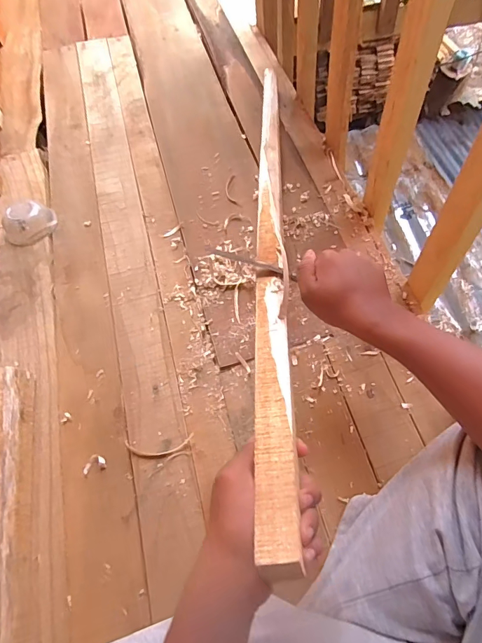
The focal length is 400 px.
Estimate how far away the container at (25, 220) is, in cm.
78.6
